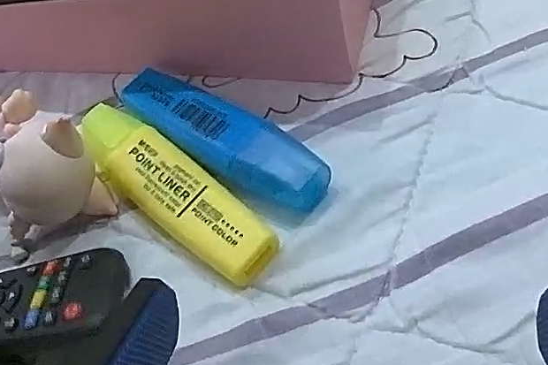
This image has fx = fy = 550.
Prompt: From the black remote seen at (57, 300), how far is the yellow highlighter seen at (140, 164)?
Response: Just about 5.8 centimetres.

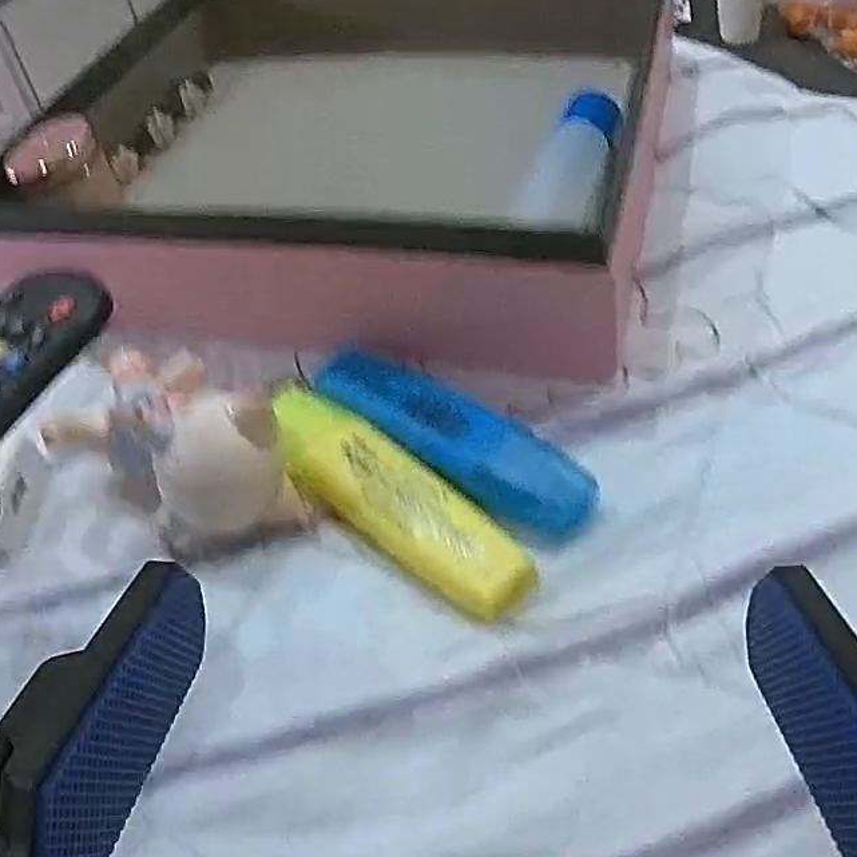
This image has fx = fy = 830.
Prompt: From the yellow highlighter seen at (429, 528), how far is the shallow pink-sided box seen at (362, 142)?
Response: Just about 22.0 centimetres.

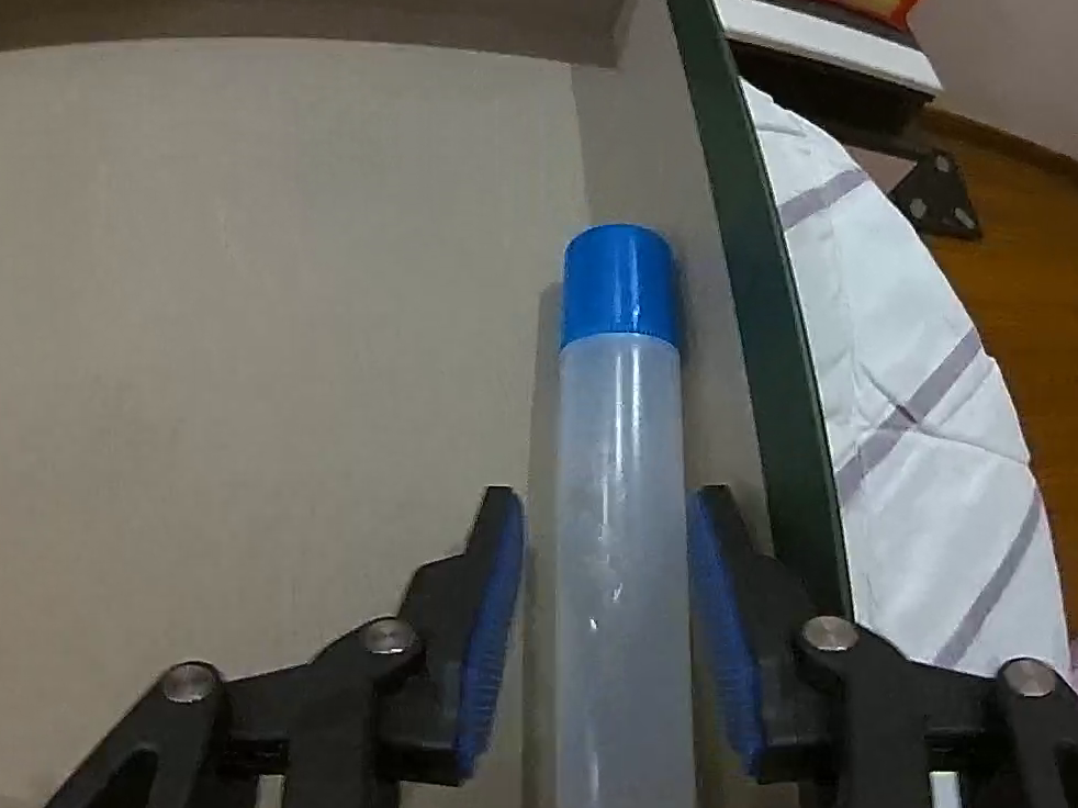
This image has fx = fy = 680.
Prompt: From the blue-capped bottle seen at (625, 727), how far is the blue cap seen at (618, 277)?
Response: Just about 8.5 centimetres.

